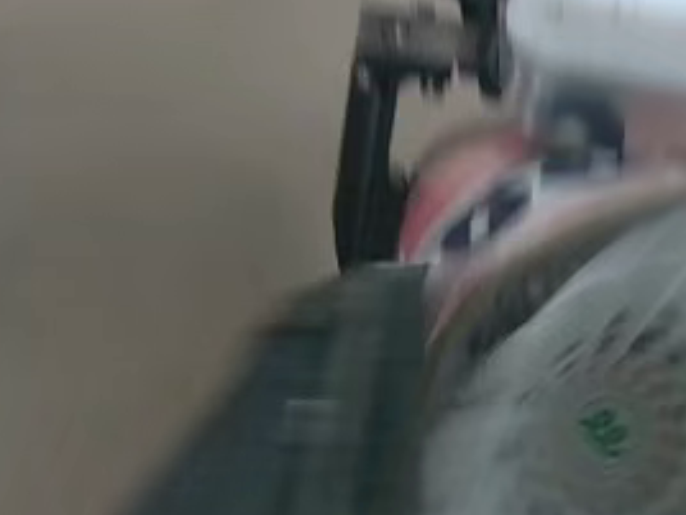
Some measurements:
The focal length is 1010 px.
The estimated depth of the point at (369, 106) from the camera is 21.2 centimeters.
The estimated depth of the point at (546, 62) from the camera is 14.9 centimeters.
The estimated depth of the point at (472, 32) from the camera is 19.9 centimeters.
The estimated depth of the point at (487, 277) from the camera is 11.6 centimeters.
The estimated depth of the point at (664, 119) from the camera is 15.6 centimeters.
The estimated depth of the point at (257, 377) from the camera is 8.0 centimeters.
